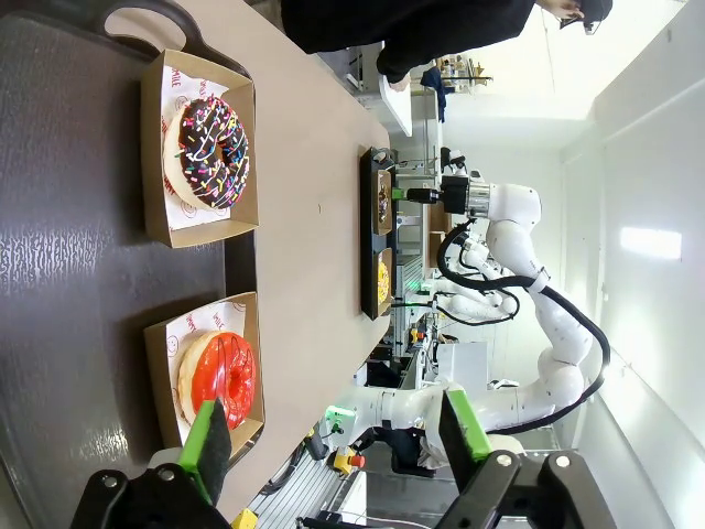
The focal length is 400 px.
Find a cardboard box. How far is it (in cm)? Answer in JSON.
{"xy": [382, 176], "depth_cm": 91.0}
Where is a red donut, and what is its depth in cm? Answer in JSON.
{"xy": [216, 369], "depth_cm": 31.5}
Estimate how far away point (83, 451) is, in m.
0.211
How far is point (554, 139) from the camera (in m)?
3.671
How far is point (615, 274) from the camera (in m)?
2.806
